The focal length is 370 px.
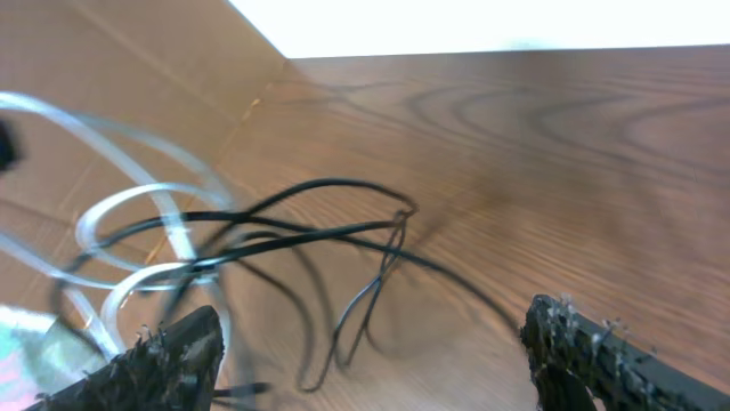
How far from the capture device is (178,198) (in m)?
0.90

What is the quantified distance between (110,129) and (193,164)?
185 millimetres

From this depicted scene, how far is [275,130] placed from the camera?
826 mm

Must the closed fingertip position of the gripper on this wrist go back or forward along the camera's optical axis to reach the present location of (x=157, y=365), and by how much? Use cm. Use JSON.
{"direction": "back", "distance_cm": 2.2}

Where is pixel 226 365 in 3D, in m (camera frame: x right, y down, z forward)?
(-0.207, 0.248, 0.564)

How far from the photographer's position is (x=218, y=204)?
827 millimetres

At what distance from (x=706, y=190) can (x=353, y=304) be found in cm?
37.3

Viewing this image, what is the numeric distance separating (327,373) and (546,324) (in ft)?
1.36

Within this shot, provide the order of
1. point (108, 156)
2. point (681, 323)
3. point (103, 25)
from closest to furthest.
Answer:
point (681, 323)
point (103, 25)
point (108, 156)

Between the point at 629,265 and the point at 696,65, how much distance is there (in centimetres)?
21.8

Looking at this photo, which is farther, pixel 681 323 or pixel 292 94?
pixel 292 94

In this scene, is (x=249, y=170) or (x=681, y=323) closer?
(x=681, y=323)

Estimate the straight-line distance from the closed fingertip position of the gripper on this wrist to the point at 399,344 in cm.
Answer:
34.2

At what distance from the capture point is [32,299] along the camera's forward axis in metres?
0.77

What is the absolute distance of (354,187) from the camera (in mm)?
579

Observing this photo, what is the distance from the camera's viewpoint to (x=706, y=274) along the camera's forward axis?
0.29 metres

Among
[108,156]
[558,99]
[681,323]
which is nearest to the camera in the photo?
[681,323]

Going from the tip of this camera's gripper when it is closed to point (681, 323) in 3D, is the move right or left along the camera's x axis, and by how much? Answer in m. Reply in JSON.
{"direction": "right", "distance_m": 0.246}

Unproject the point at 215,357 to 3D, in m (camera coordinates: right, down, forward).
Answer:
(-0.039, 0.041, 0.099)

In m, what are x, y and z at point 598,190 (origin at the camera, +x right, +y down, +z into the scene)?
(0.233, -0.013, 0.362)

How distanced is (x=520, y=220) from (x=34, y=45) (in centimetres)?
86.4

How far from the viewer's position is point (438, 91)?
0.57m

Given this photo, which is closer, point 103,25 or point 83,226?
point 103,25

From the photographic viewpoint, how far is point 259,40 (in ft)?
3.02

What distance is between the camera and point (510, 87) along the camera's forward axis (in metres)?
0.49

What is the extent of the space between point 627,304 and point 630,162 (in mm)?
139

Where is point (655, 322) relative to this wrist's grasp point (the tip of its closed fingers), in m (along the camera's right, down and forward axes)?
(0.233, 0.059, 0.195)
